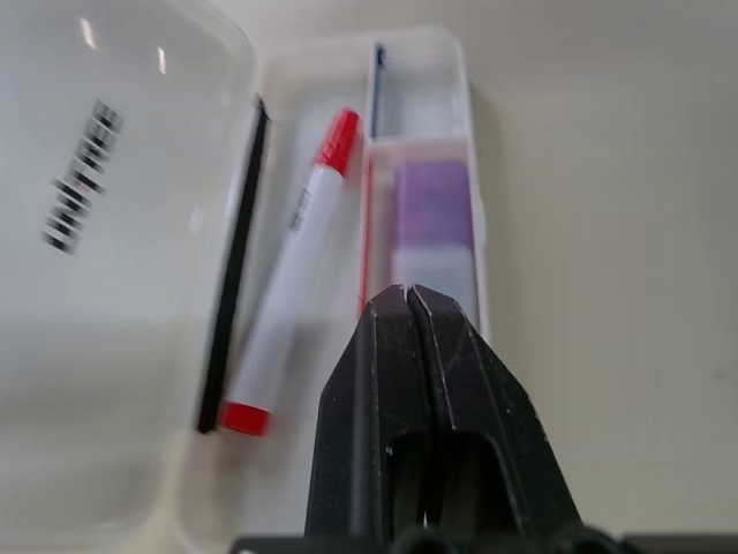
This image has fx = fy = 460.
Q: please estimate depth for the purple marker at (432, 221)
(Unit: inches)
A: 5.8 inches
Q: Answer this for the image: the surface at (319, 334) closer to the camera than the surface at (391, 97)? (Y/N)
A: Y
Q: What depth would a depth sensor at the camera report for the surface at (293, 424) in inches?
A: 5.4 inches
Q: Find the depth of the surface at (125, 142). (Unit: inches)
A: 5.9 inches
